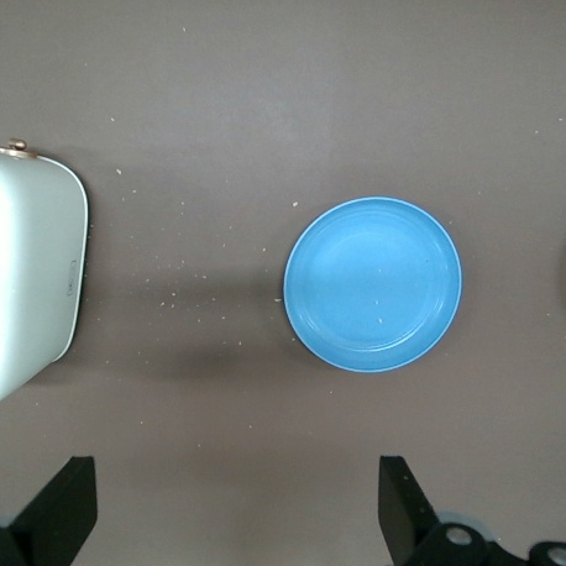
The estimated width of the blue plate is 19.8 centimetres.
Along the camera's viewing axis, the toaster is 37.9 centimetres out.
